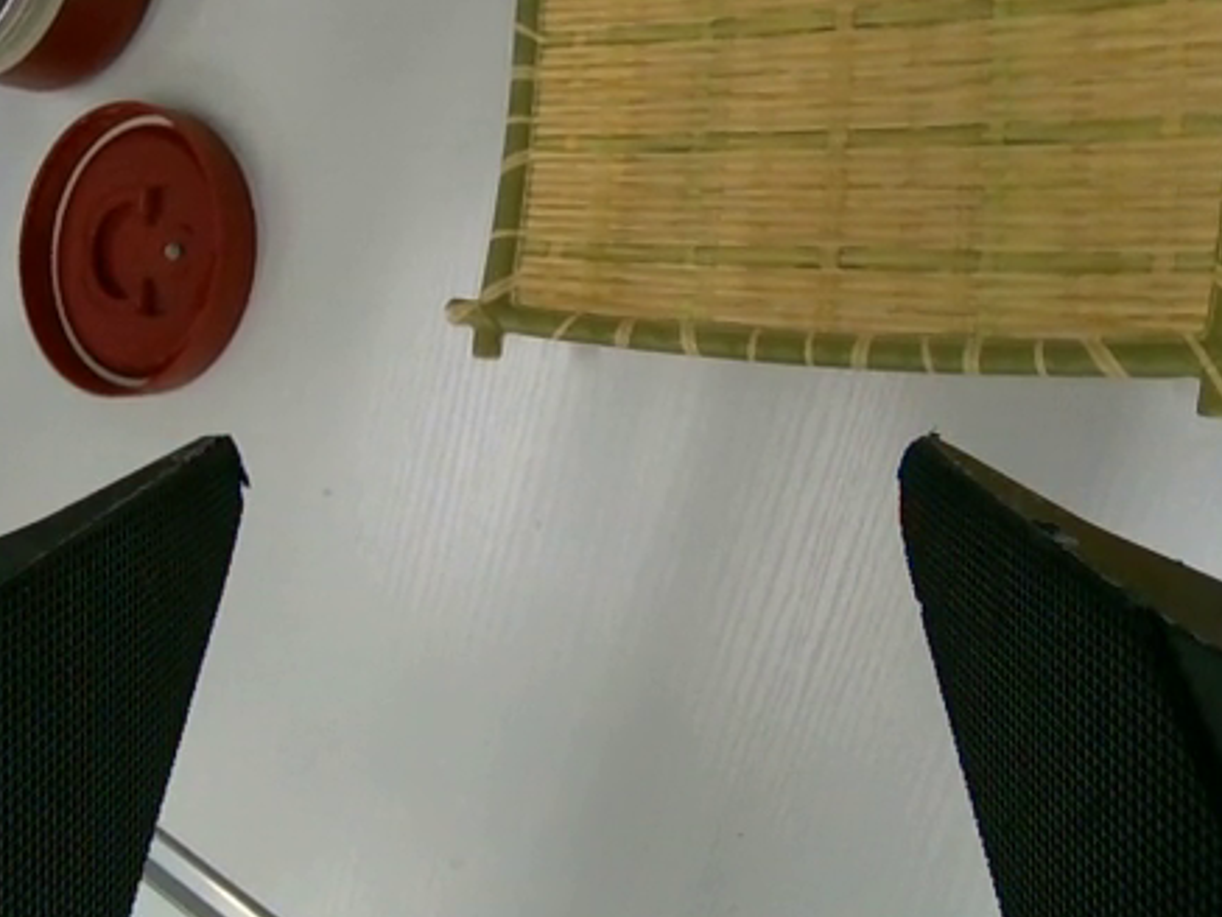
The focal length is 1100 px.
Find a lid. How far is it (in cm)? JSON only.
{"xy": [138, 216], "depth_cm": 43.9}
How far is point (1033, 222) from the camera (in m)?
0.281
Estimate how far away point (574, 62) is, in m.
0.346
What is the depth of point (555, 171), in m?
0.344
